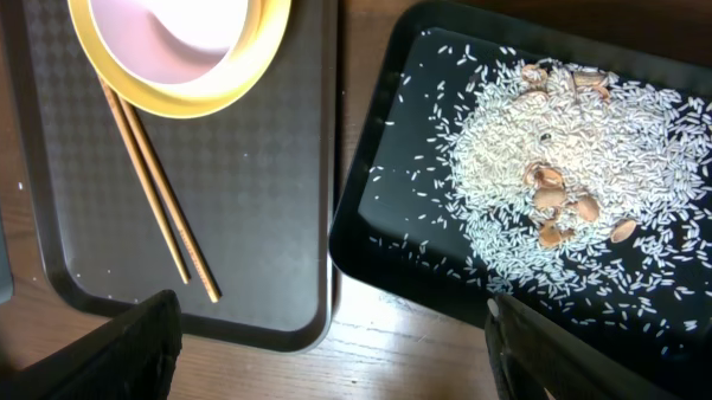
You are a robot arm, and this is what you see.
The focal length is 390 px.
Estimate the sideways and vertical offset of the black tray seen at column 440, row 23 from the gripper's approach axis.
It's 2.8 inches right and 2.5 inches up.
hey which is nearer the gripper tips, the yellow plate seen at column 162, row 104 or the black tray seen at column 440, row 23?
The black tray — that one's closer.
